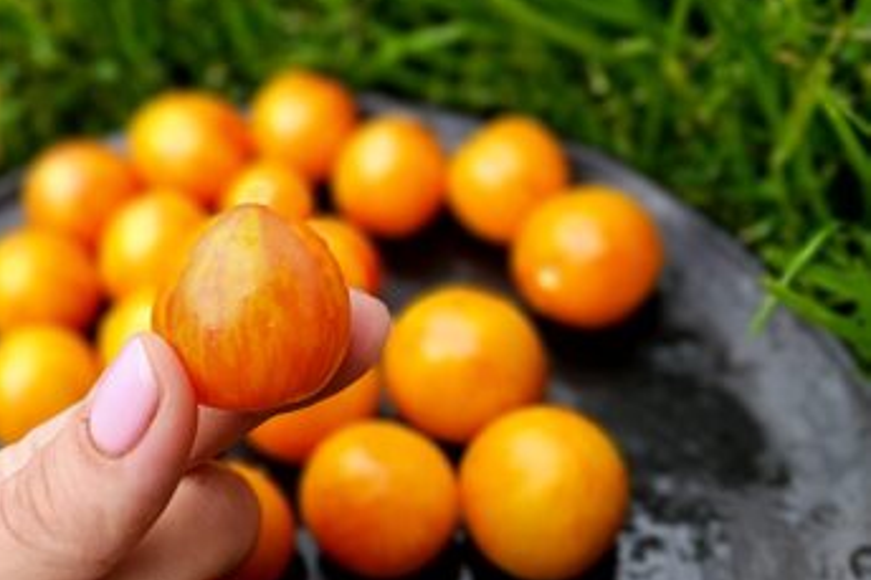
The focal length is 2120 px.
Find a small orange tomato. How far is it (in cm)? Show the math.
Position in the image: (256, 312)
Edges: (249, 203), (262, 409)
Apparent span = √((262 - 249)² + (409 - 203)²) = 206 px
Actual span ≈ 3.0 cm
Depth = focal length × actual span / apparent span = 2120 × 3.0 / 206 = 30.9 cm
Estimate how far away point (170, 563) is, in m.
0.347
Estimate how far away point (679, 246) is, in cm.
44.8
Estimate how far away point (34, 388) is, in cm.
43.4
